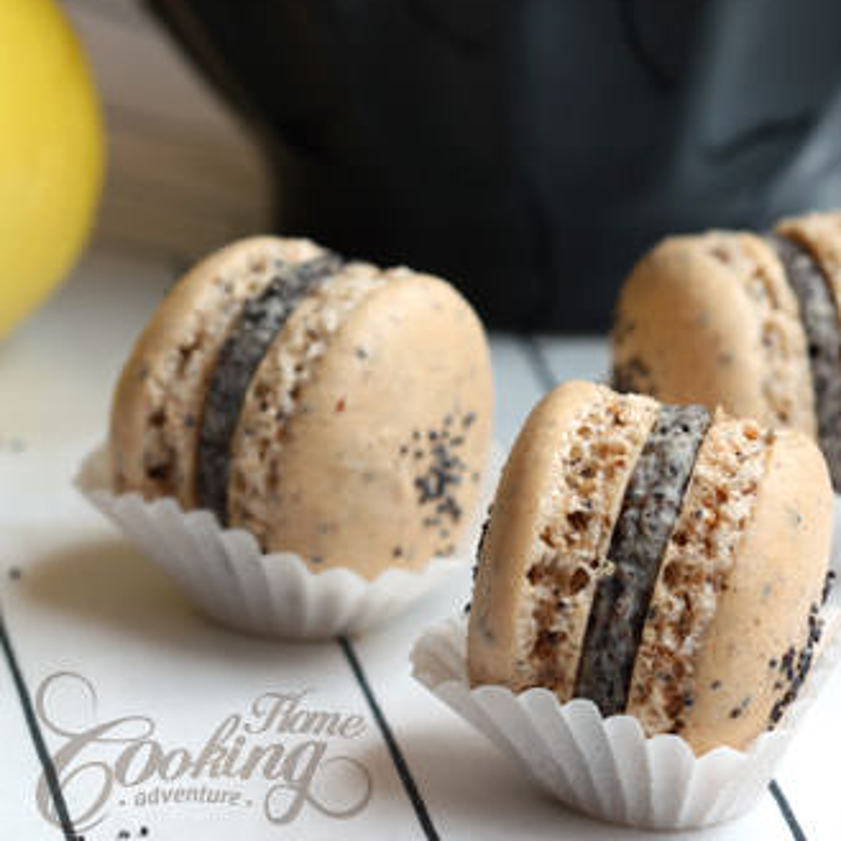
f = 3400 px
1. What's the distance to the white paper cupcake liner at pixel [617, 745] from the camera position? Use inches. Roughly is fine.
about 13 in
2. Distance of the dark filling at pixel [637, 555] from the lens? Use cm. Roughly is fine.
about 34 cm
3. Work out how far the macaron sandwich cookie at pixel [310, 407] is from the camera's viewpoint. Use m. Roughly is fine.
about 0.37 m
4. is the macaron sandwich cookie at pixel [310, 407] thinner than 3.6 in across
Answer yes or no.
yes
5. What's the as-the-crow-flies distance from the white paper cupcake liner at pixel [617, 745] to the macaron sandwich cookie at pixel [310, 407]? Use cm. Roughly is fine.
about 5 cm
